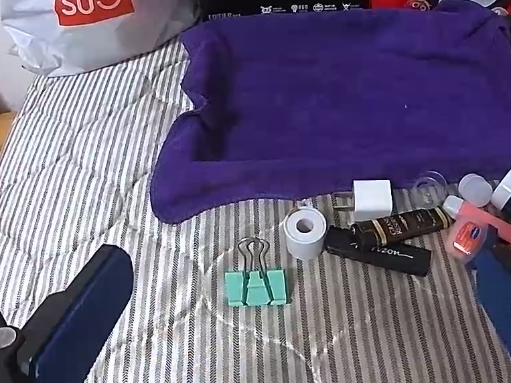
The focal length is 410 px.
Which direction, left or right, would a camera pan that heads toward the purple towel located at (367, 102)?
Right

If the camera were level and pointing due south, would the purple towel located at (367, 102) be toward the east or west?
West

